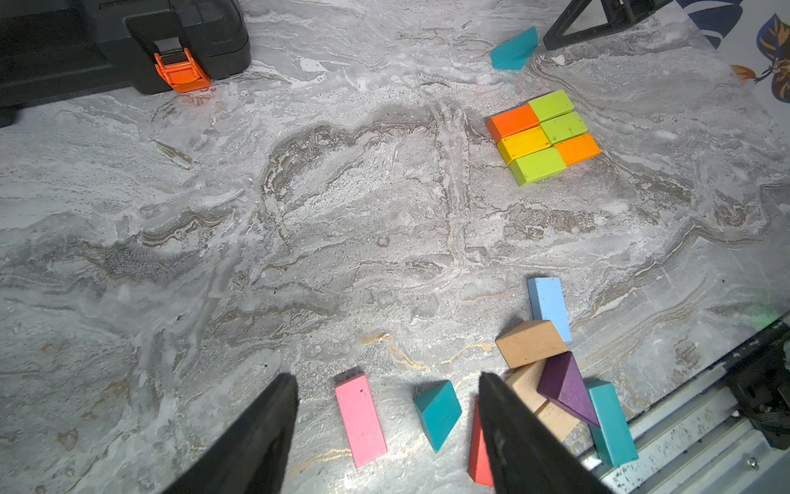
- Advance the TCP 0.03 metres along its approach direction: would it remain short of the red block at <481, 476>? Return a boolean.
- true
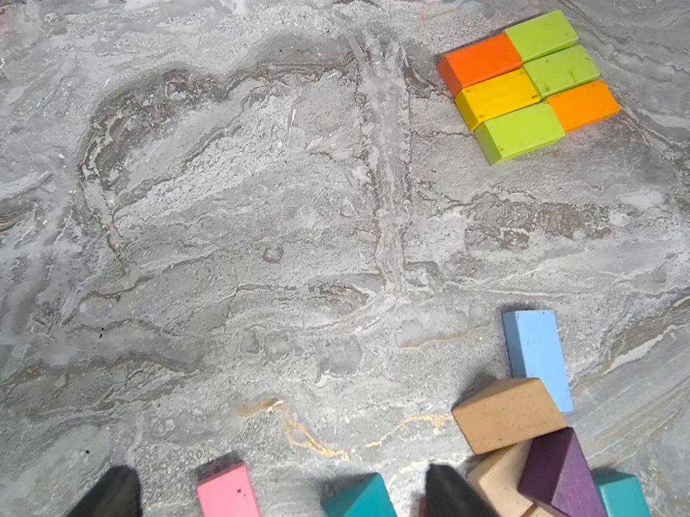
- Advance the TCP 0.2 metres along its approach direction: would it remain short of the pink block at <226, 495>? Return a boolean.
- false
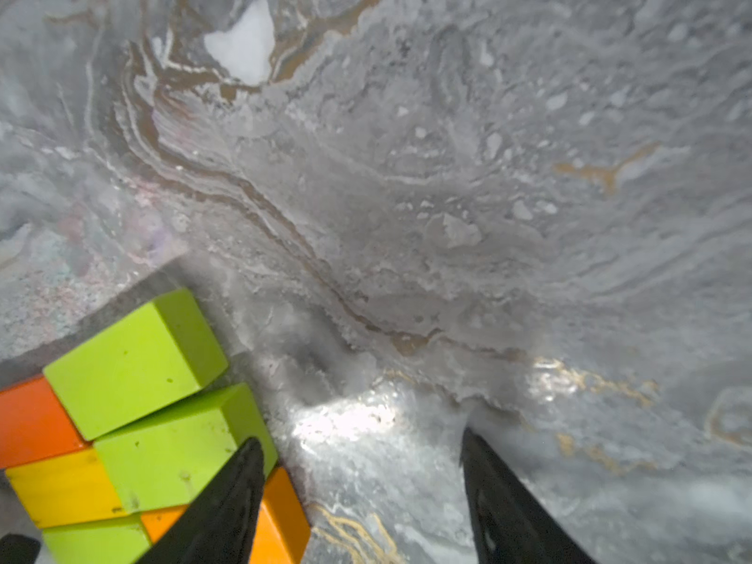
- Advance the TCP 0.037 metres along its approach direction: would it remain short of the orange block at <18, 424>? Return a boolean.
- false
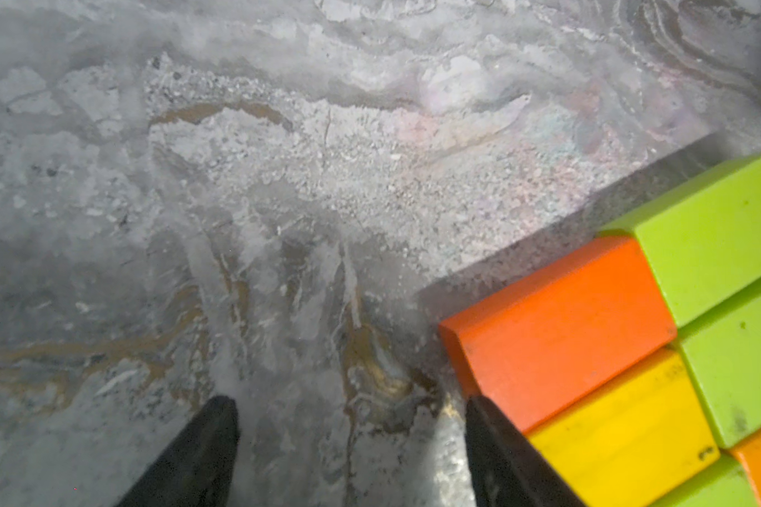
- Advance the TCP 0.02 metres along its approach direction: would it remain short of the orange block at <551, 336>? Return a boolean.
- false
